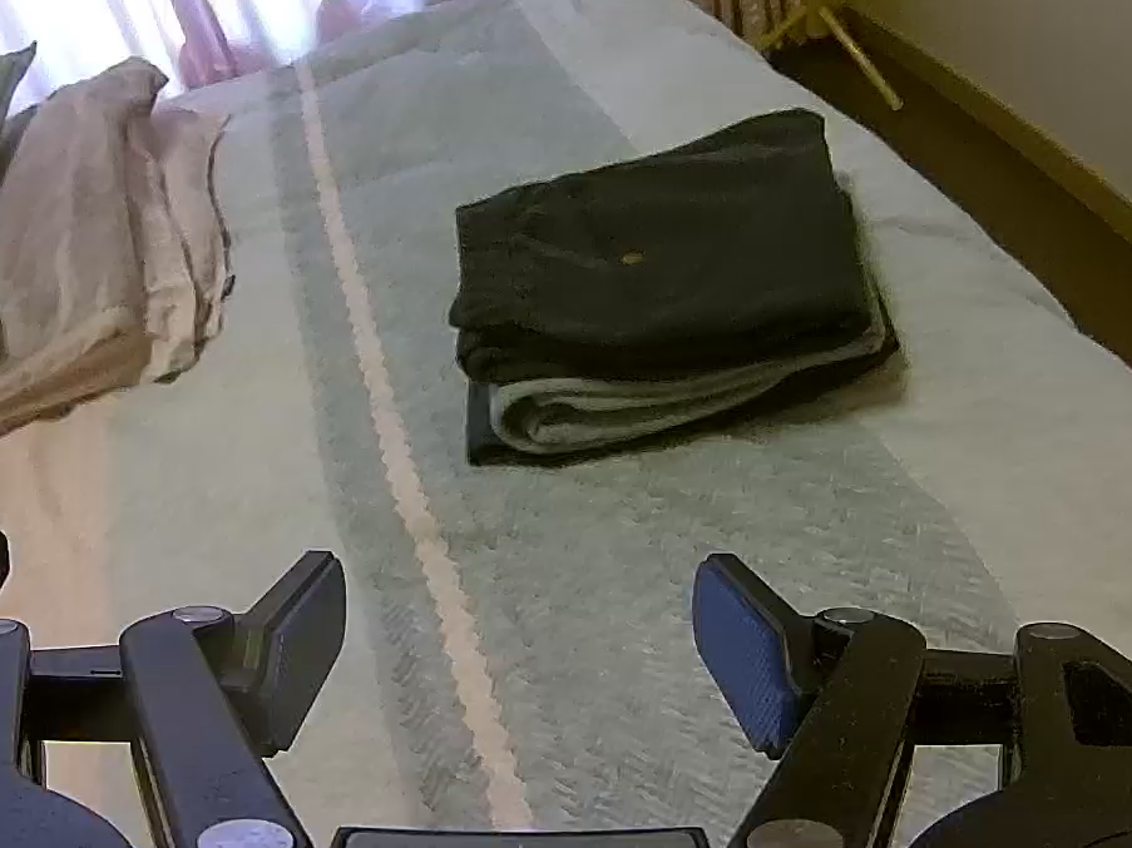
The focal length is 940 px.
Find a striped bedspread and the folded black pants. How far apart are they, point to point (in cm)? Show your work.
Striped bedspread: at (1087, 486), depth ≈ 56.8 cm
Folded black pants: at (667, 267), depth ≈ 69.6 cm
Offset across the image ≈ 32.8 cm
Depth offset = 69.6 - 56.8 = 12.8 cm
Total distance = √(offset across the image² + depth offset²) = √(32.8² + 12.8²) = 35.2 cm
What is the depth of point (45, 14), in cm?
158.5
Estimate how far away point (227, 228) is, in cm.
108.6
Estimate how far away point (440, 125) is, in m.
1.130
